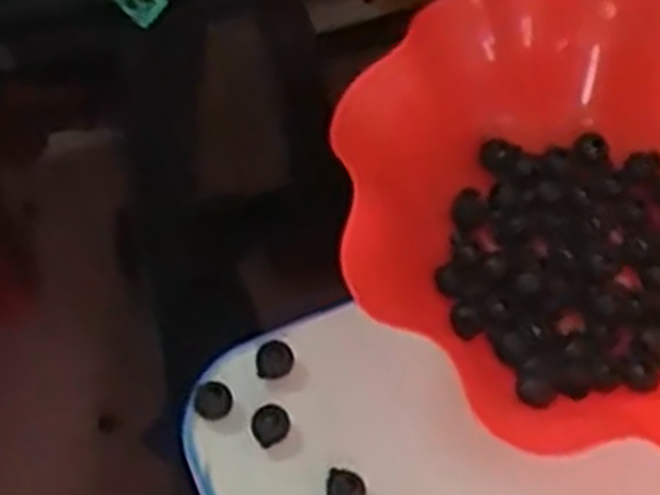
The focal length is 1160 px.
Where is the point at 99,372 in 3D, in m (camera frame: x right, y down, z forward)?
(-0.235, 0.127, 1.184)

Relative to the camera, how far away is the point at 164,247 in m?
0.737

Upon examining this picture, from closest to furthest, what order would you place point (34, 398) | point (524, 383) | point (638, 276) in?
point (524, 383)
point (638, 276)
point (34, 398)

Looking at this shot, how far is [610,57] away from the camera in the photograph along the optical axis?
55.2 centimetres

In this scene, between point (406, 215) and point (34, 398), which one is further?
point (34, 398)

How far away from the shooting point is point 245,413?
47.9 centimetres

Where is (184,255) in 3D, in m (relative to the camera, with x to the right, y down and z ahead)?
(-0.093, 0.005, 0.736)

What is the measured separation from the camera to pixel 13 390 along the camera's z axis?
1173 mm

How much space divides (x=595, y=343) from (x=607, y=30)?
15.5 centimetres

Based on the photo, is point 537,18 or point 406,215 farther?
point 537,18

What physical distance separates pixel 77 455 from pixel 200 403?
0.718 meters

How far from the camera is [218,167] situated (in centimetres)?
68.8

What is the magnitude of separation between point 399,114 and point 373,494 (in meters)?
0.161

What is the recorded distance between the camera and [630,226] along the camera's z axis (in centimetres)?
52.3

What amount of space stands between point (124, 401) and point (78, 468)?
0.253 feet

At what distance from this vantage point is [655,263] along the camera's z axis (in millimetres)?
518

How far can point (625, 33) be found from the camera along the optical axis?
0.545 metres

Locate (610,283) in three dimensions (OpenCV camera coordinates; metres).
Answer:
(0.122, 0.015, 0.502)

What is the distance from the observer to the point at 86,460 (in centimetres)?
114.8

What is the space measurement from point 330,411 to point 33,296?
79.7 cm

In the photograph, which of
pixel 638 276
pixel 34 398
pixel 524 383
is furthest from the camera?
pixel 34 398

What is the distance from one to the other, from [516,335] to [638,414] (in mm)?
59
